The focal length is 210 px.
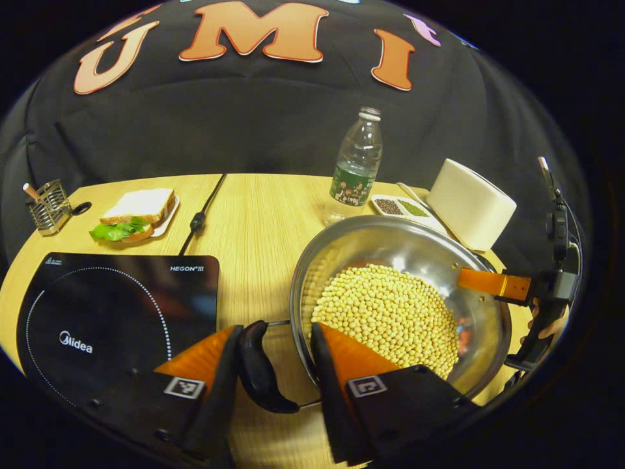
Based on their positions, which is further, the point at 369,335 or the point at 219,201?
the point at 219,201

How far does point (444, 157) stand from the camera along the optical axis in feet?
1.881

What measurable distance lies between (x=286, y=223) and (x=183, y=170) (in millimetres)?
377

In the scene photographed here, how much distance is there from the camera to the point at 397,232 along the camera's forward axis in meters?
0.254

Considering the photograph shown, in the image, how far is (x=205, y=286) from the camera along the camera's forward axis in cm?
16.5

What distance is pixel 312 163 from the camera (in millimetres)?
568

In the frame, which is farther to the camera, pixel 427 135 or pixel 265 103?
pixel 427 135

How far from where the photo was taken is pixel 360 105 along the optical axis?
1.461 feet

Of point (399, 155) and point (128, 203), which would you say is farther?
point (399, 155)

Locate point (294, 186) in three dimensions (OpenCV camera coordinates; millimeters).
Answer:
(-39, -130, 497)

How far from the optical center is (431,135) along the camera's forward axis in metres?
0.507

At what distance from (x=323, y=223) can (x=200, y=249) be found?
0.719ft

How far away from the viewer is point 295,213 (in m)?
0.394

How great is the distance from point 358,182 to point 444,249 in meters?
0.172

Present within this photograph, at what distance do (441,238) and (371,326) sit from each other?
0.523 feet

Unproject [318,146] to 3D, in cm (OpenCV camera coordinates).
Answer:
(2.4, -26.6, 52.6)

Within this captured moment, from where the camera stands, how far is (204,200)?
1.221ft

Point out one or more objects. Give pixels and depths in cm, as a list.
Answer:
- steel pot [418, 247]: 25.9 cm
- induction cooktop [112, 319]: 10.2 cm
